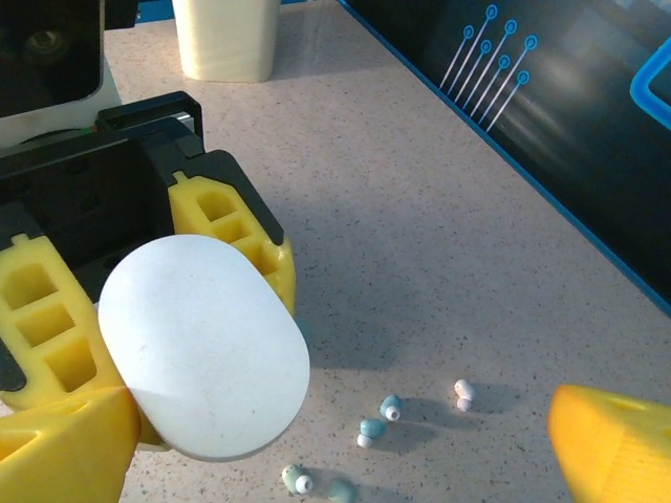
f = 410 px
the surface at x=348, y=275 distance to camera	42.7 centimeters
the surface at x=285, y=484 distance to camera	30.9 centimeters
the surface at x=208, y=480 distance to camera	30.3 centimeters
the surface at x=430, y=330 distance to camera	41.2 centimeters
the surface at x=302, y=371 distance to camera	10.1 centimeters
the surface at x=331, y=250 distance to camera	43.8 centimeters
